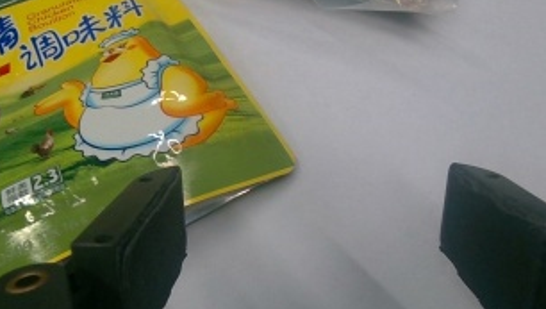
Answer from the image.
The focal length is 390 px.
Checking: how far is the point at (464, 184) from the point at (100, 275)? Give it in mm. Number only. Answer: 74
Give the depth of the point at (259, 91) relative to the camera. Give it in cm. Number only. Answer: 17.7
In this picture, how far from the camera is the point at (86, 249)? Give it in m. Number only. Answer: 0.062
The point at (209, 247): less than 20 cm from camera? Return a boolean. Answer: True
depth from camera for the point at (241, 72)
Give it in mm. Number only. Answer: 185
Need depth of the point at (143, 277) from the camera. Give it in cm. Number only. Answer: 7.0
